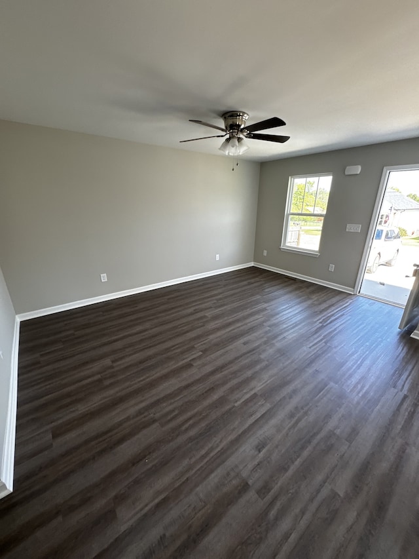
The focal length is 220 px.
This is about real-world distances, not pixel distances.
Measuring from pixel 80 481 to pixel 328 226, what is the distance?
15.6 feet

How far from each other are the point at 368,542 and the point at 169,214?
413 centimetres

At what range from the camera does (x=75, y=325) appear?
294cm

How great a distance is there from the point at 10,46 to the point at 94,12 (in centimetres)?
67

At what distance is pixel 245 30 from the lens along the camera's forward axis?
1.21 meters

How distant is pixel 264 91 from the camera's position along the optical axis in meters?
1.86

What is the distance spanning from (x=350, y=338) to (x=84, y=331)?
334 cm

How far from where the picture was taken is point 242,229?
5.29 meters

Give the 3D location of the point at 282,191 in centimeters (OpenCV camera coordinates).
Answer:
(160, -193, 484)

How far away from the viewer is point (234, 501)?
1225mm

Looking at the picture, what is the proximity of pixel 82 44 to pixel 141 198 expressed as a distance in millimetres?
2363

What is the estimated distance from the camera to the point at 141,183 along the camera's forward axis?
3.58 metres

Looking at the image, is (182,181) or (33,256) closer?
(33,256)

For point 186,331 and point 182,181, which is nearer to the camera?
point 186,331

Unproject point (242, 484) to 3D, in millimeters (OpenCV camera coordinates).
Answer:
(196, 1212, 1304)

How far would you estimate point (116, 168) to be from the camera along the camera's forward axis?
331cm

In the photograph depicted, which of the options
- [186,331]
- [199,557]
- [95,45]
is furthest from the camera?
[186,331]

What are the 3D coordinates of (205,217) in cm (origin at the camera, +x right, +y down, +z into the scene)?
(-9, -126, 452)

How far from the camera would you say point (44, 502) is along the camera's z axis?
1218mm

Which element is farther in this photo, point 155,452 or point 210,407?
point 210,407

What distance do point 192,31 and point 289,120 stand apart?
5.48 feet

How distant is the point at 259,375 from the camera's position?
2127 mm

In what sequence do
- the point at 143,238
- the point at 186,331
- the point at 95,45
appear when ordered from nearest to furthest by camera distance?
the point at 95,45 → the point at 186,331 → the point at 143,238
